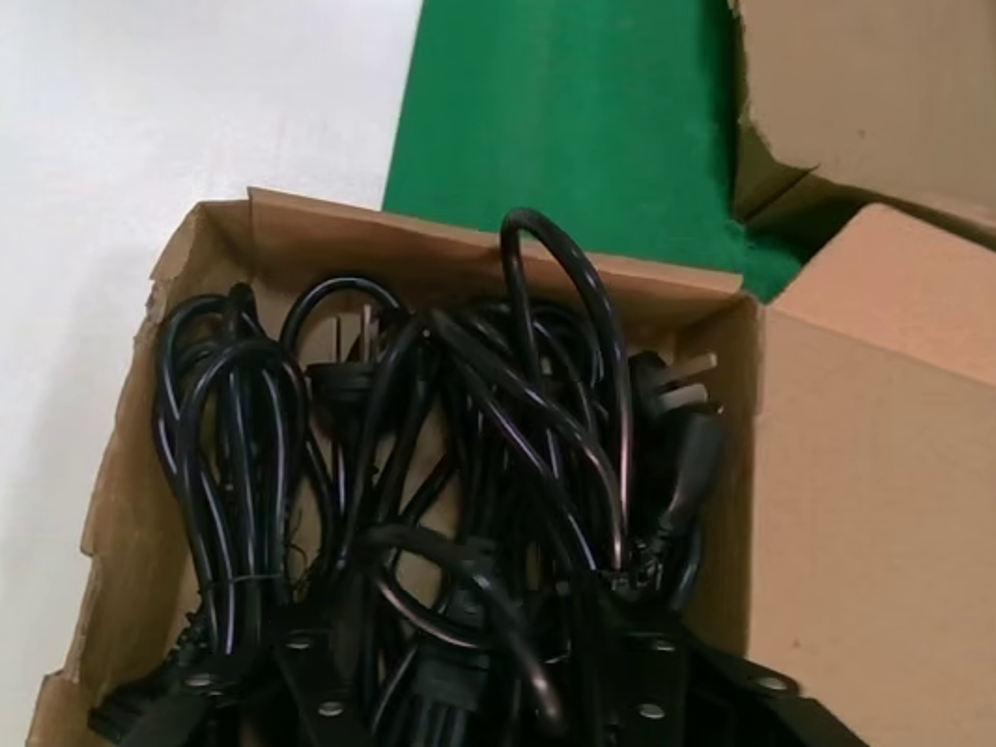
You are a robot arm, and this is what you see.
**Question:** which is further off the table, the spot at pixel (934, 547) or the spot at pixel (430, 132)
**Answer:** the spot at pixel (934, 547)

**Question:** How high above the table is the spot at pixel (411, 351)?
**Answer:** 1.2 inches

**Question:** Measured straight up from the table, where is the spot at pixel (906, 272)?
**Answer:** 2.0 inches

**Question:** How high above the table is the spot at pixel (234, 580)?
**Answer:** 1.9 inches

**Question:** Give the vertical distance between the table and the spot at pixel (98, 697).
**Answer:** 1.3 inches

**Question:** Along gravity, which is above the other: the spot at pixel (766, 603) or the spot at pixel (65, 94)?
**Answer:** the spot at pixel (766, 603)

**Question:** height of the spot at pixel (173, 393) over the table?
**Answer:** 1.8 inches

